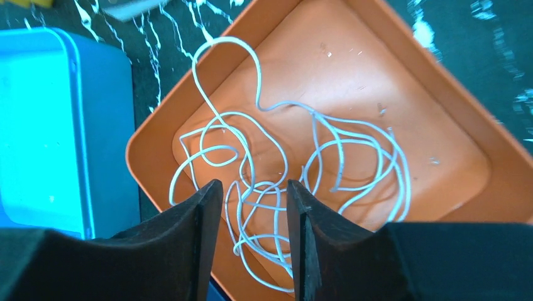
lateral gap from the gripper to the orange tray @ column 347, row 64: Right by 6.6 cm.
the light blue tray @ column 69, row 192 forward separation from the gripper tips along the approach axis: 6.8 cm.
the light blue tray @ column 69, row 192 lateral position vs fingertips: Left by 19.5 cm.
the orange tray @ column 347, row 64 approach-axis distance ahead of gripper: 9.0 cm.
